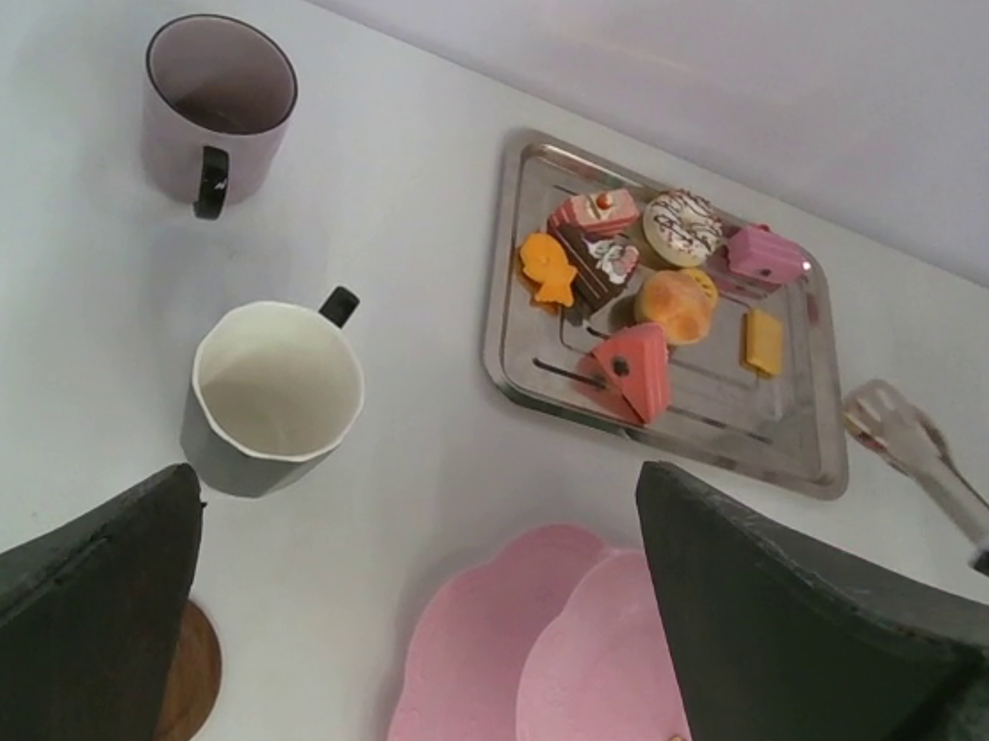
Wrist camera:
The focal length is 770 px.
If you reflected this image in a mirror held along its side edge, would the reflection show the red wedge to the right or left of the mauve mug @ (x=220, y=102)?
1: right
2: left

2

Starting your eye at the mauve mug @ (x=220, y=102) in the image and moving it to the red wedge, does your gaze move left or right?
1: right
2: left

1

